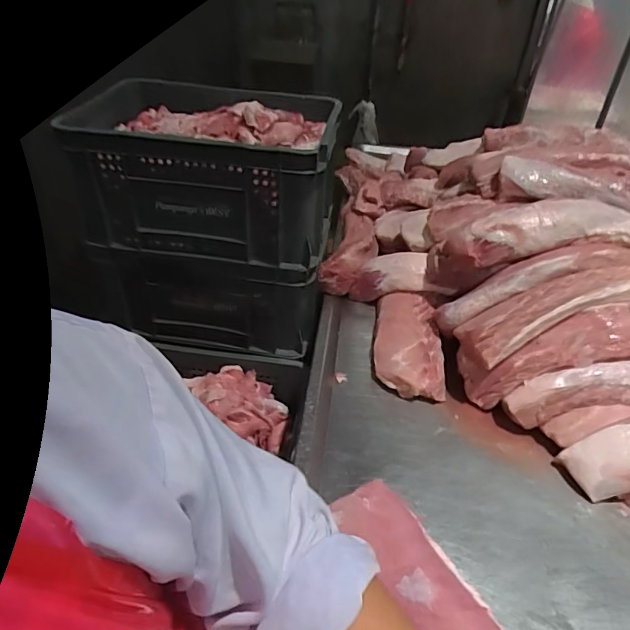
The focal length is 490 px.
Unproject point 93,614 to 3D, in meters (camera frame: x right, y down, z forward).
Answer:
(-0.111, 0.150, 0.242)

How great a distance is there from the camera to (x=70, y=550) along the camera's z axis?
0.237 metres

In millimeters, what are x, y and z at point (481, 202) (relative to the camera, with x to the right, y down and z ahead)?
(374, -253, 1088)

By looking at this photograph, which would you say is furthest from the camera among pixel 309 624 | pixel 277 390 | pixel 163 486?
pixel 277 390

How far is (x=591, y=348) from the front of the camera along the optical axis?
0.866m

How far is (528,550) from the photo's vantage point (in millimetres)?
731

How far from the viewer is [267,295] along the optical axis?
1023mm

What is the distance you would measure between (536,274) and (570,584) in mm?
520

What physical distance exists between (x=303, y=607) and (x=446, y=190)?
1.069 metres

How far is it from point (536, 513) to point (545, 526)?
2.3 cm

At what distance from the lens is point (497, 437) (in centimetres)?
90.5

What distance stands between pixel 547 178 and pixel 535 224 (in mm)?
151

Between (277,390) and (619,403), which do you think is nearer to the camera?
(619,403)

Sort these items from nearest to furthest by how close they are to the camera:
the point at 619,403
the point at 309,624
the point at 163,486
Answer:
the point at 163,486 < the point at 309,624 < the point at 619,403

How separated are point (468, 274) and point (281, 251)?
401mm

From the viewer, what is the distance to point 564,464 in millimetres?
838

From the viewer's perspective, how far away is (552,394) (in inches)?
34.19

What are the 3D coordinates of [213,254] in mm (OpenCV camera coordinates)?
(-202, -121, 970)

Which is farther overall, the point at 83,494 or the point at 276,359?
the point at 276,359

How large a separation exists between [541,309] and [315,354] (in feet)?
1.450

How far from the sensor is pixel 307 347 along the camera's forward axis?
3.768 feet

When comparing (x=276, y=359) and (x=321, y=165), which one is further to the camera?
(x=276, y=359)

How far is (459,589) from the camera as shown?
2.060 feet
